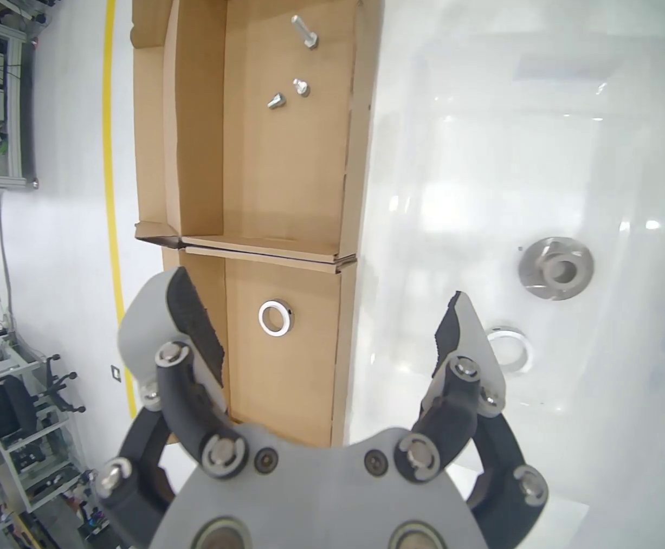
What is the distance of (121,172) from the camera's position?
1475mm

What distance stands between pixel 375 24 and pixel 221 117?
21.4cm

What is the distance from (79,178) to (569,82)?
8.178 feet

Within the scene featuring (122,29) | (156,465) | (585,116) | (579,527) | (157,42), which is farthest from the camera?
(122,29)

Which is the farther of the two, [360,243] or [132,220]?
[132,220]

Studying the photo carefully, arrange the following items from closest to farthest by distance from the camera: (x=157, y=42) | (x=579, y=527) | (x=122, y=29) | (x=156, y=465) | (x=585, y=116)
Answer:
(x=156, y=465)
(x=585, y=116)
(x=579, y=527)
(x=157, y=42)
(x=122, y=29)

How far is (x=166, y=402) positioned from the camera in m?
0.066

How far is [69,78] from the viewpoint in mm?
1545

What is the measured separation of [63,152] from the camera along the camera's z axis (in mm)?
1678

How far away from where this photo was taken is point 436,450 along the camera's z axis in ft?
0.195

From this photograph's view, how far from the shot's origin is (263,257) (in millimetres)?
272

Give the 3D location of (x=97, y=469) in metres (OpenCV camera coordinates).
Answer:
(-2.504, 2.079, 2.382)

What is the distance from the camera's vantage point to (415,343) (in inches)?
11.41

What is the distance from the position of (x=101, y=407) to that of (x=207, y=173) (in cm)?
286.9

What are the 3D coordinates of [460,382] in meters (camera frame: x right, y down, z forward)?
(0.038, 0.032, 0.077)

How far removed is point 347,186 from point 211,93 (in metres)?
0.243

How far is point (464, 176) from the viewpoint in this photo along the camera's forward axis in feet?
0.817

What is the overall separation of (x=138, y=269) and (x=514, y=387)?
1926 mm

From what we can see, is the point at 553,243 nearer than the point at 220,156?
Yes

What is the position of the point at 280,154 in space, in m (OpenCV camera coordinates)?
(-0.064, -0.148, 0.318)

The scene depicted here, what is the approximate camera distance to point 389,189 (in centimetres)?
27.6

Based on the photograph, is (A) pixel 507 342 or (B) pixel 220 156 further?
(B) pixel 220 156

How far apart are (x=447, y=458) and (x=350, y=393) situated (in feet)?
0.940
